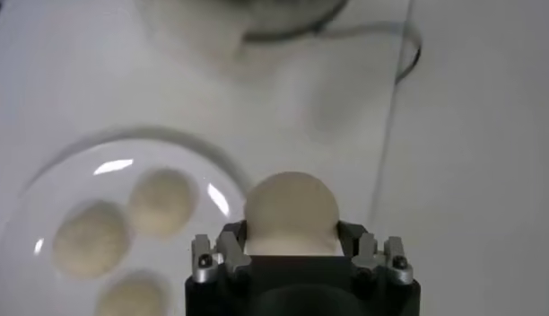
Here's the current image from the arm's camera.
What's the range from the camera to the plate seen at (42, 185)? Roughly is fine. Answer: 385 mm
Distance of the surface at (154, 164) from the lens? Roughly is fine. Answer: 436 mm
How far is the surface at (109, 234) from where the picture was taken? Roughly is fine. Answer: 411 mm
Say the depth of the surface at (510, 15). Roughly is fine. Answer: 503 mm
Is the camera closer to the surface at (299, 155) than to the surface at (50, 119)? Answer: no
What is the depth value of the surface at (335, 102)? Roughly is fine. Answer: 545 mm
